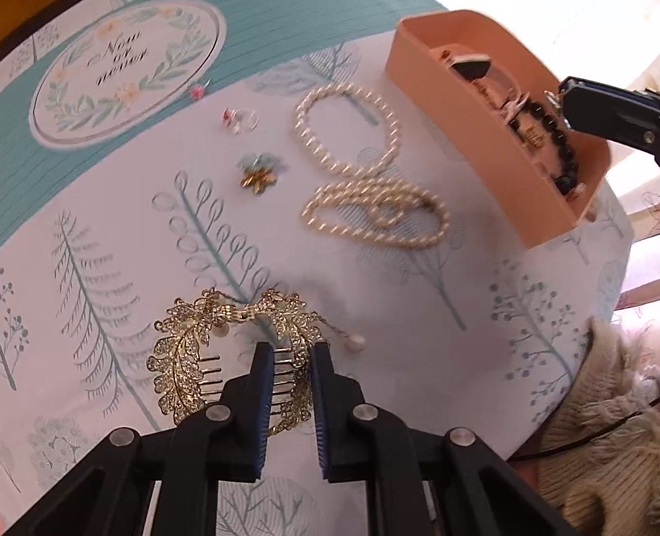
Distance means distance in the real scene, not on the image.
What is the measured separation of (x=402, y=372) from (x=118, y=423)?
0.164 meters

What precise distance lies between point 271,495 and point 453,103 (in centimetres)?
25.8

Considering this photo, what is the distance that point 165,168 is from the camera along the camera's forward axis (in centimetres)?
17.1

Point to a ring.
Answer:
(240, 118)

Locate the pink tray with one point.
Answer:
(483, 146)

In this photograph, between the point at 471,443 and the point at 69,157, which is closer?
the point at 471,443

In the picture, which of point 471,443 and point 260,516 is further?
point 260,516

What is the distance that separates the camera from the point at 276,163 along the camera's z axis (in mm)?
180

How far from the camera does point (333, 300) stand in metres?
0.167

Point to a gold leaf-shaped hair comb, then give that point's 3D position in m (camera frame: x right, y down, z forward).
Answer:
[183, 353], at (-0.067, 0.040, 0.131)

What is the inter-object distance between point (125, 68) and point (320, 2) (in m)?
0.190

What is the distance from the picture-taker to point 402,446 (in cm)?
6.7

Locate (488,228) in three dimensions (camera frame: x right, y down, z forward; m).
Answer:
(0.104, -0.025, 0.190)

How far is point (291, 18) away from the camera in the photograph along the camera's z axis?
0.706ft

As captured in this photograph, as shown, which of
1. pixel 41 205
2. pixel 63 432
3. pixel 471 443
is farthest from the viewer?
pixel 41 205

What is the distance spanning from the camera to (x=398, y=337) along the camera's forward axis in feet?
0.549

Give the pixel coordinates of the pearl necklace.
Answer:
(343, 146)

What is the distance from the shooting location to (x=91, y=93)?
178 millimetres

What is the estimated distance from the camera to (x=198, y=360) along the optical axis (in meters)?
0.133

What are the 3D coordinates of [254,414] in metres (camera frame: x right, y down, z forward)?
(-0.020, 0.040, 0.079)

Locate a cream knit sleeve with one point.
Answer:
(613, 431)

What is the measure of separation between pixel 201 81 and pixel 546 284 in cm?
28.6
